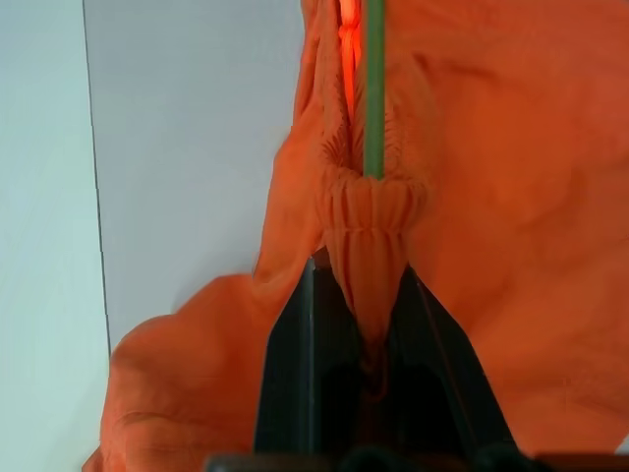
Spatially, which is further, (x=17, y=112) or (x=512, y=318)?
(x=17, y=112)

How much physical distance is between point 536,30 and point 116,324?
32.2cm

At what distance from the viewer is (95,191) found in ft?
1.001

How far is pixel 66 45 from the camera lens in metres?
0.355

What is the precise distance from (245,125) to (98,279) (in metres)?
0.158

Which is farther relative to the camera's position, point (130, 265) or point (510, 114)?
point (130, 265)

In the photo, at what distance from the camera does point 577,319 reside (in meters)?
0.179

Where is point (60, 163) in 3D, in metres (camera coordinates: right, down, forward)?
(-0.216, -0.063, 0.324)

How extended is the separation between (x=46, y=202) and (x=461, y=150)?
32.4cm

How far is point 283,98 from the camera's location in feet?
0.885

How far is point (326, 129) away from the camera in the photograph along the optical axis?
9.0cm

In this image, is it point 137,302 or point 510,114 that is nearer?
point 510,114

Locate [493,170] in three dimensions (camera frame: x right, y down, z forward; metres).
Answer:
(0.096, -0.036, 0.207)

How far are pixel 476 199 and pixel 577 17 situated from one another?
11.6cm

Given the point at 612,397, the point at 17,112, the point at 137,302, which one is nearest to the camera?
the point at 612,397

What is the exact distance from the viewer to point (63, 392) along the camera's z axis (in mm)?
275

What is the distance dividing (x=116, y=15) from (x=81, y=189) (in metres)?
0.165

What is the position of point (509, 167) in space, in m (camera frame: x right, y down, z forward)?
(0.104, -0.037, 0.206)

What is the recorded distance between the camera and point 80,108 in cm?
33.1

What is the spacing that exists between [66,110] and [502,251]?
36.5cm

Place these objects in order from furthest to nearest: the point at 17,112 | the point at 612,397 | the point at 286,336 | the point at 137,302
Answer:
the point at 17,112 > the point at 137,302 > the point at 612,397 > the point at 286,336

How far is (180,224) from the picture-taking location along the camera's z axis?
27.4cm

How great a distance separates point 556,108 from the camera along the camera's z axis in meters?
0.205
